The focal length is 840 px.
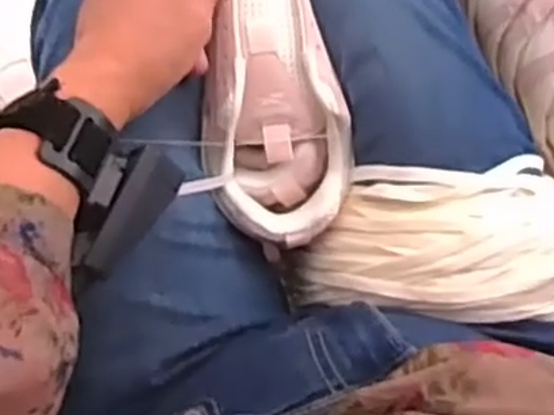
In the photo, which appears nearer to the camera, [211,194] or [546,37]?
[211,194]

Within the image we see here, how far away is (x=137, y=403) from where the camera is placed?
1.572 ft

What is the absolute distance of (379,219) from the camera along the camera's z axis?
496mm

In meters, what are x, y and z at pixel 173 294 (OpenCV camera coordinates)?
(-0.058, 0.050, 0.489)

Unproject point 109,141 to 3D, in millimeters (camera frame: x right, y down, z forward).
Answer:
(-77, -31, 394)

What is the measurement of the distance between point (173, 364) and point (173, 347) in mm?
10

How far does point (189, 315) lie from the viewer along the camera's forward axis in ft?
1.611

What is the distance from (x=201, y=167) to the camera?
1.661ft

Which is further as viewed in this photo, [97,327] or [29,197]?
[97,327]

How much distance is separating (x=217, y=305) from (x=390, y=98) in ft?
0.521

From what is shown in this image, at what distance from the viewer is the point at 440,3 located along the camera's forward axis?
20.25 inches

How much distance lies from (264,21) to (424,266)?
0.567 ft

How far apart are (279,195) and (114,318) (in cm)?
12.3

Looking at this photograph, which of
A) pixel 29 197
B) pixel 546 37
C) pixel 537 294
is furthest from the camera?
pixel 546 37

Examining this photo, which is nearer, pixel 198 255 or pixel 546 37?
pixel 198 255

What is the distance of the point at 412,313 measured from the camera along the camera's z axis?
1.542 ft

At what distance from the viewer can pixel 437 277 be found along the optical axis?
48.2 cm

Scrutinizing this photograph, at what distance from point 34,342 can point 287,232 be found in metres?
0.197

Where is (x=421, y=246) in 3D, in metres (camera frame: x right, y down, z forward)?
(0.084, 0.022, 0.481)

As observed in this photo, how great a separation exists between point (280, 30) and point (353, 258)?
0.468ft

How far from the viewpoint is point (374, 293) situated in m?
0.494

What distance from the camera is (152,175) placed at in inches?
16.87

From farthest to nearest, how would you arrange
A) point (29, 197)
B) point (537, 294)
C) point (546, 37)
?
point (546, 37)
point (537, 294)
point (29, 197)
